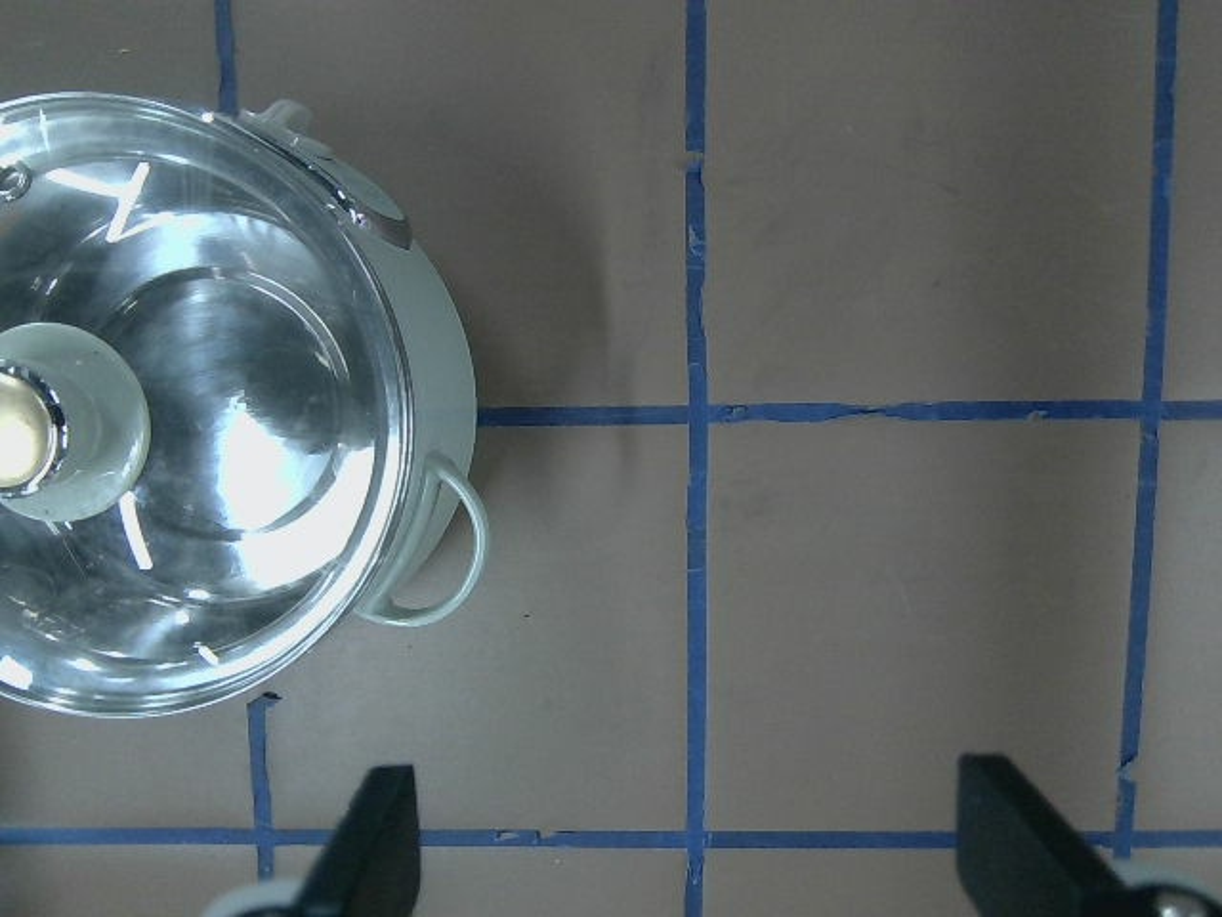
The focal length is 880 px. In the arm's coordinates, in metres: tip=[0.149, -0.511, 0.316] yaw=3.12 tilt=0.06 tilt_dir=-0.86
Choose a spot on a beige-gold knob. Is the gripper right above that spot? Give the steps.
Beige-gold knob: at (27, 428)
Where the gripper would land: (662, 536)
Offset right in the picture ≈ -0.203 m
Offset up in the picture ≈ 0.066 m
Picture right, in the arm's axes = (cos(yaw), sin(yaw)) = (cos(3.12), sin(3.12)) = (-1.000, 0.022)
Picture up, in the arm's axes = (-sin(yaw), cos(yaw)) = (-0.022, -1.000)
Move = offset right · picture right + offset up · picture up = -0.203 · (-1.000, 0.022) + 0.066 · (-0.022, -1.000) = (0.202, -0.070) m
Goal = tip + move = (0.149, -0.511) + (0.202, -0.070) = (0.351, -0.581) m
Distance to move = √(0.202² + (-0.070)²) = 0.214 m
Lined up (within 0.02 m)? 0.214 ≥ 0.02, so no
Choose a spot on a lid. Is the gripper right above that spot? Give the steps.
Lid: at (201, 363)
Where the gripper would land: (662, 536)
Offset right in the picture ≈ -0.219 m
Offset up in the picture ≈ 0.094 m
Picture right, in the arm's axes = (cos(yaw), sin(yaw)) = (cos(3.12), sin(3.12)) = (-1.000, 0.022)
Picture up, in the arm's axes = (-sin(yaw), cos(yaw)) = (-0.022, -1.000)
Move = offset right · picture right + offset up · picture up = -0.219 · (-1.000, 0.022) + 0.094 · (-0.022, -1.000) = (0.217, -0.099) m
Goal = tip + move = (0.149, -0.511) + (0.217, -0.099) = (0.366, -0.610) m
Distance to move = √(0.217² + (-0.099)²) = 0.239 m
Lined up (within 0.02 m)? 0.239 ≥ 0.02, so no
